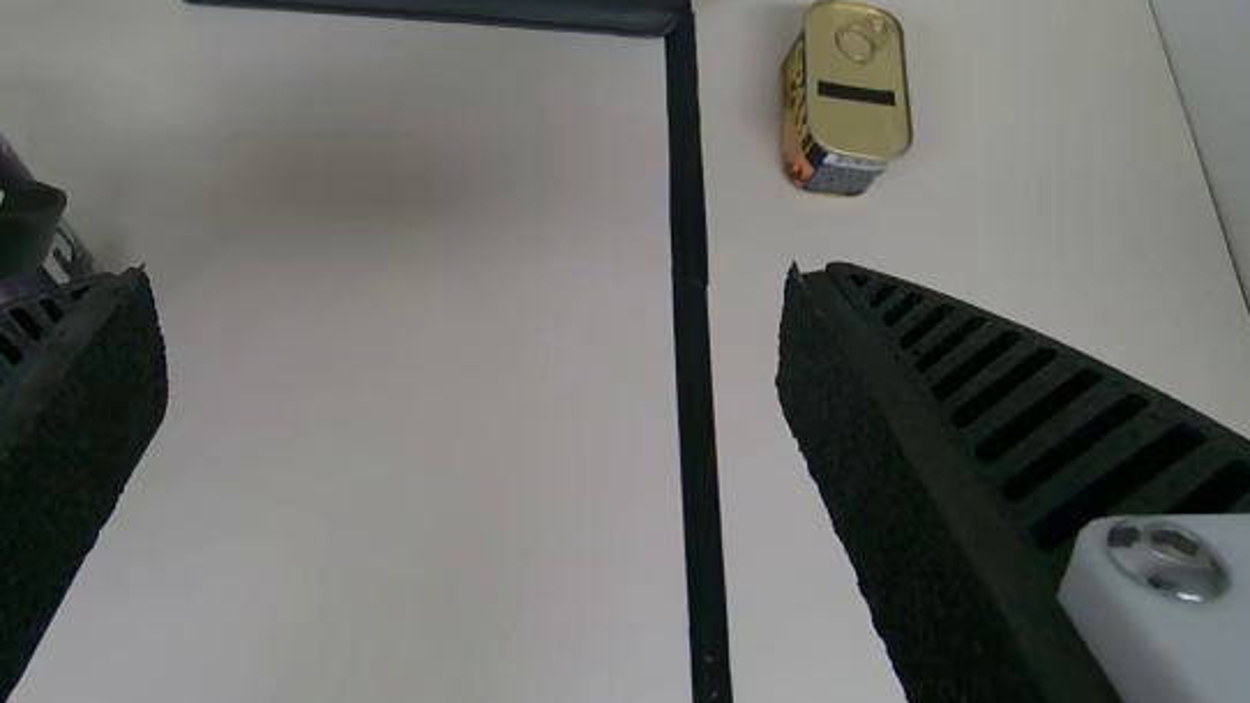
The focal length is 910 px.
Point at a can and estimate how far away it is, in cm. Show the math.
Location: (845, 86)
Endpoints: (847, 3), (847, 194)
Size in the image = 194 - 3 = 191 px
Physical size: about 10.8 cm
Depth = focal length * physical size / size in the image = 910 * 10.8 / 191 = 51.5 cm
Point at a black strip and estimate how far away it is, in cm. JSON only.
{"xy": [686, 153], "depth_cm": 50.9}
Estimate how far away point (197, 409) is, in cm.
42.8
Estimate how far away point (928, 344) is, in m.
0.095
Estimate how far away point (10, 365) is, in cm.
9.4
